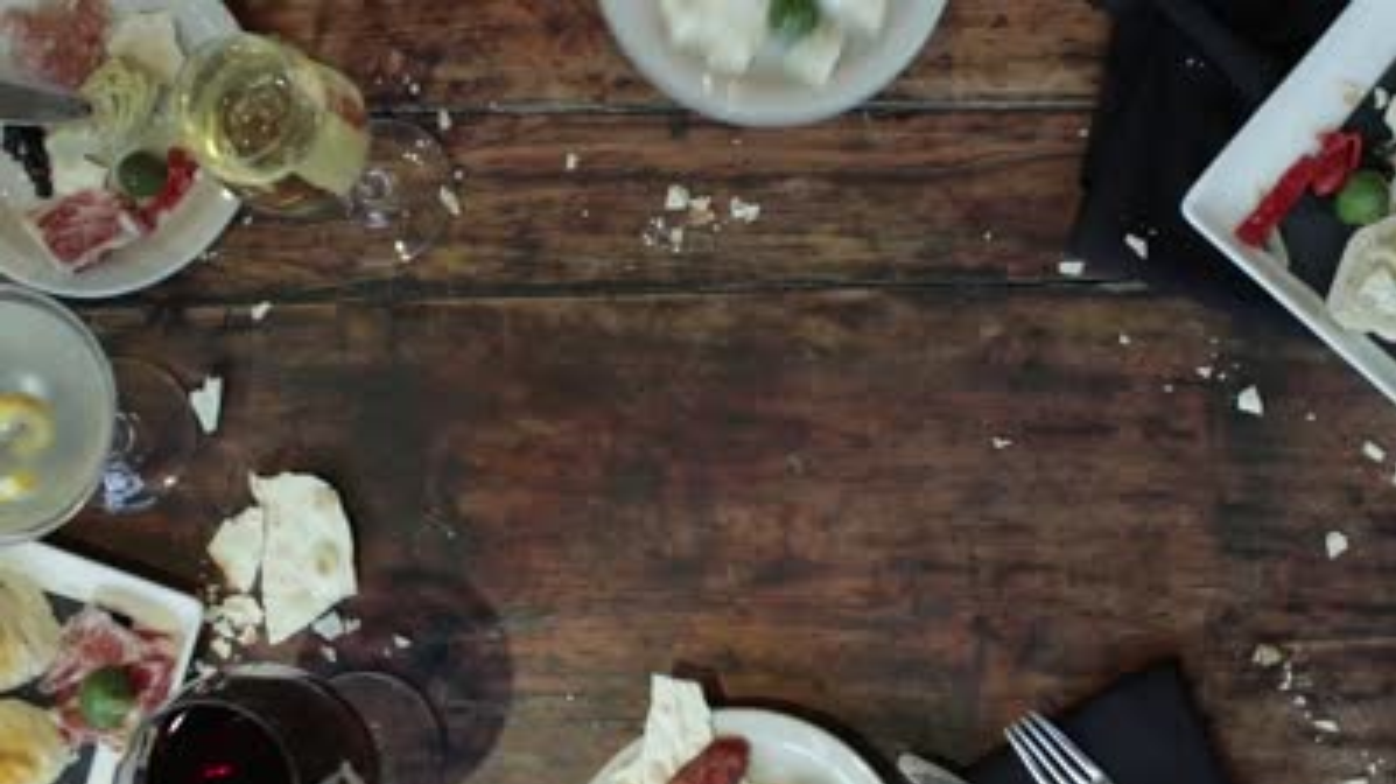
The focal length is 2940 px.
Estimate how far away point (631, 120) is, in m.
1.321
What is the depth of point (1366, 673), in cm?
125.9
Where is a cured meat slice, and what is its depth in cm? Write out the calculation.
Location: (106, 652)
Edges: (54, 698), (169, 638)
Size in the image = √((169 − 54)² + (698 − 638)²) = 130 px
Physical size ≈ 5.8 cm
Distance from the camera = focal length × physical size ÷ size in the image = 2940 × 5.8 ÷ 130 = 131.2 cm
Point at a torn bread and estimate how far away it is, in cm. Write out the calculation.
Location: (302, 551)
Edges: (302, 477), (302, 628)
Size in the image = 628 − 477 = 151 px
Physical size ≈ 6.7 cm
Distance from the camera = focal length × physical size ÷ size in the image = 2940 × 6.7 ÷ 151 = 130.5 cm
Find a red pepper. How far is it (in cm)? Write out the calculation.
Location: (1299, 183)
Edges: (1240, 239), (1359, 138)
Size in the image = √((1359 − 1240)² + (239 − 138)²) = 156 px
Physical size ≈ 6.8 cm
Distance from the camera = focal length × physical size ÷ size in the image = 2940 × 6.8 ÷ 156 = 128.2 cm
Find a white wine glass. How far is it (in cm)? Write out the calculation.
Location: (313, 148)
Edges: (183, 68), (442, 232)
Size in the image = √((442 − 183)² + (232 − 68)²) = 307 px
Physical size ≈ 13.1 cm
Distance from the camera = focal length × physical size ÷ size in the image = 2940 × 13.1 ÷ 307 = 125.5 cm
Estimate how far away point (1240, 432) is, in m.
1.276
